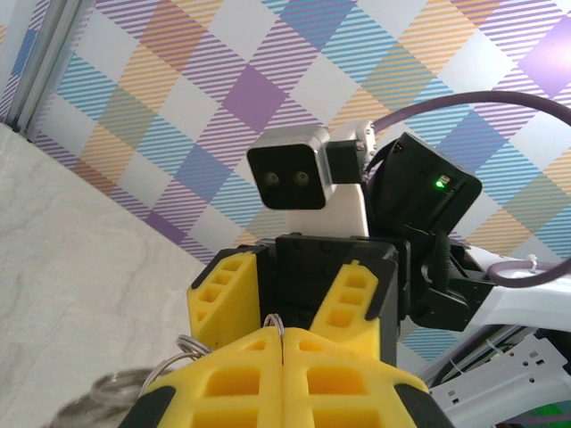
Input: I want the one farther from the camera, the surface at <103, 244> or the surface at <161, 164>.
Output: the surface at <161, 164>
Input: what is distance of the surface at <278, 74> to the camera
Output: 60.5 cm
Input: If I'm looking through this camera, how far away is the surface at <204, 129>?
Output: 65.5 cm
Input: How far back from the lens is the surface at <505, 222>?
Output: 66.5 cm
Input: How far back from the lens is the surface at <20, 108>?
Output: 63.9 cm
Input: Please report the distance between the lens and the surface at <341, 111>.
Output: 61.8 cm
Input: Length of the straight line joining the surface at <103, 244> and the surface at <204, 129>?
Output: 26.9 cm
